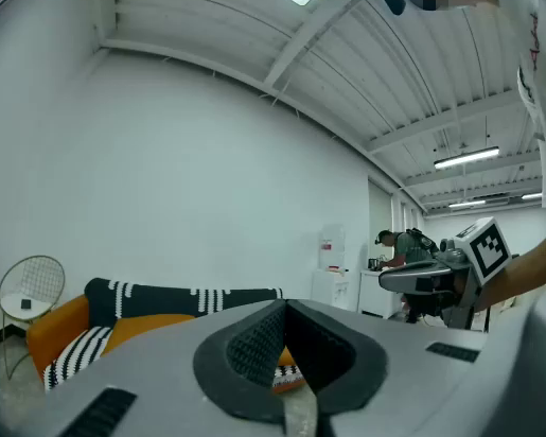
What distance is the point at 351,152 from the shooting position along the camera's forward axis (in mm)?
2317

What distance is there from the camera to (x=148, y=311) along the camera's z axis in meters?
0.826

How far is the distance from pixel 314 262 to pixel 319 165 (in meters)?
1.163

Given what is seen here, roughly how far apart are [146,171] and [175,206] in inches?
13.71

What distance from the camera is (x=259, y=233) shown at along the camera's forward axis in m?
1.392

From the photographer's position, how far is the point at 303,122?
6.071 ft

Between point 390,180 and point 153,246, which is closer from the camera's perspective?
point 153,246

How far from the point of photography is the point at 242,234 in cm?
131.8

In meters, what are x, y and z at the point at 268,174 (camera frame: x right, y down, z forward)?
(-0.043, -0.426, 1.514)

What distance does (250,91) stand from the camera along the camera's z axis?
1526 millimetres

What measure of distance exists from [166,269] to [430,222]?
6831mm

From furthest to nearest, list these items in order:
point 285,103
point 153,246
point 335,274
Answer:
point 285,103
point 335,274
point 153,246

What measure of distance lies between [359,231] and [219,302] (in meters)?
2.010

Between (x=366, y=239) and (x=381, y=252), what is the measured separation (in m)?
0.894

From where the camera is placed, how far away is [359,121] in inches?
73.14

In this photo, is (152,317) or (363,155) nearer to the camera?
(152,317)

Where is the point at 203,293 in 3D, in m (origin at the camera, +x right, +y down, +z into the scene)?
(-0.516, 0.542, 1.064)

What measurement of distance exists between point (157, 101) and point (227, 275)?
1613 millimetres

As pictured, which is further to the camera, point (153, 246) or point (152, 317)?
point (153, 246)

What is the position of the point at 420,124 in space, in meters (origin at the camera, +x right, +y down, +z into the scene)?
(1.961, -1.294, 1.464)

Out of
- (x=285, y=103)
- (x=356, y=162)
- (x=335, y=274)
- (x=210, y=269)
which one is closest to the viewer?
(x=210, y=269)

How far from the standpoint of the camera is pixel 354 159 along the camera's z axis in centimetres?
232.6

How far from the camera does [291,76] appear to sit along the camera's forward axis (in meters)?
1.369
